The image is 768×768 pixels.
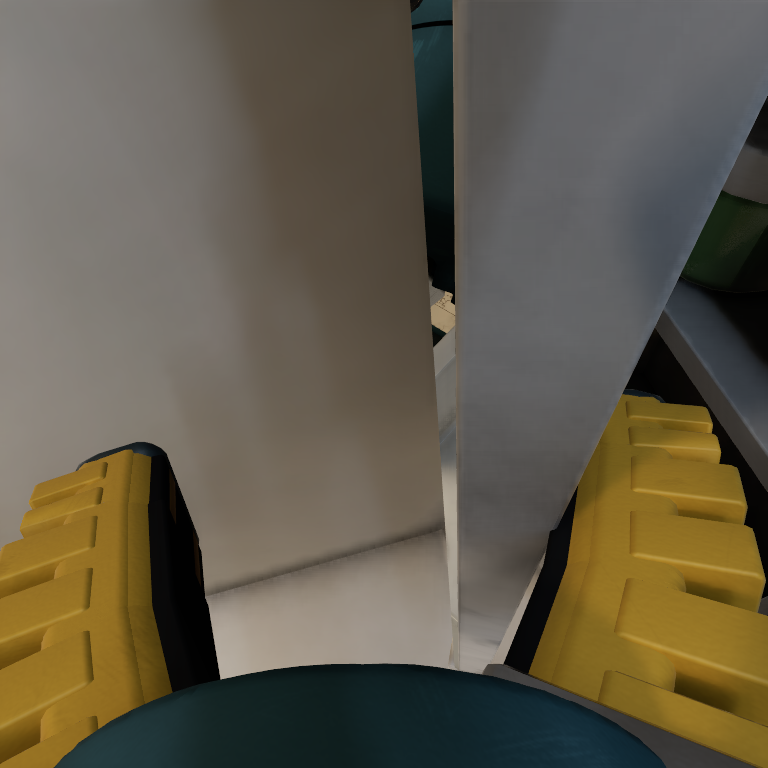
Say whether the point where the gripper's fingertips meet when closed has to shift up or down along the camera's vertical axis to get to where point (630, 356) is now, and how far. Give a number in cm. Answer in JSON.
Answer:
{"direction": "up", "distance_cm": 2.6}

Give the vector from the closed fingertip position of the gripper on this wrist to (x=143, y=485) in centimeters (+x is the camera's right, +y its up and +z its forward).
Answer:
(-4.3, 0.4, -1.3)

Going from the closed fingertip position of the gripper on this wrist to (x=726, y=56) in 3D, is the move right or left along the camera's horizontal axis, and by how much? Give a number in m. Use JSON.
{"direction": "right", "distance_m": 0.018}

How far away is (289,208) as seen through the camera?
235mm

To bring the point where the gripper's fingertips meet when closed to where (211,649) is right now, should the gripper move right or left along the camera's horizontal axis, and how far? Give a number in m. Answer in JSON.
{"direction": "left", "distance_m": 0.028}

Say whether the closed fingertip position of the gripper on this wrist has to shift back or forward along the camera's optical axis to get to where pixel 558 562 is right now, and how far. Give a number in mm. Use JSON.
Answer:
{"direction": "back", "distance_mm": 42}

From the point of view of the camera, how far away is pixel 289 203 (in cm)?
23.3

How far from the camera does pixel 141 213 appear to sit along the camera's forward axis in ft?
0.721

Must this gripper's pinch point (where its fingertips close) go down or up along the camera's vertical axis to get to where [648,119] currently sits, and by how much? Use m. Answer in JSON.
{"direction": "up", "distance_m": 0.037}

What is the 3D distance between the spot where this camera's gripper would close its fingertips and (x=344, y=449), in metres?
0.314

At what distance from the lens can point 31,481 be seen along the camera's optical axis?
358 mm

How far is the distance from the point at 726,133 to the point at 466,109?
1.3cm

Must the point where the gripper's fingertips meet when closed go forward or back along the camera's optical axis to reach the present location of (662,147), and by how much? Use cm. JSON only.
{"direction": "back", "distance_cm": 8.8}

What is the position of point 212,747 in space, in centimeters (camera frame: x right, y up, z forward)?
(-1.2, -2.6, 3.8)

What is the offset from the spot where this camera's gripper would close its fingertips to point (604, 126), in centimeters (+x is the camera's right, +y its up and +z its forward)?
(1.4, 3.7, -8.8)

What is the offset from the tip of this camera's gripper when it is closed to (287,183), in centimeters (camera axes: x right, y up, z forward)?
(-3.7, 10.6, 10.9)

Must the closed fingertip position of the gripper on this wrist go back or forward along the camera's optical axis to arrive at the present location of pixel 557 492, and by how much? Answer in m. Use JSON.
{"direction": "back", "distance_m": 0.048}

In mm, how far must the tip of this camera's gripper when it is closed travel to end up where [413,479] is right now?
400
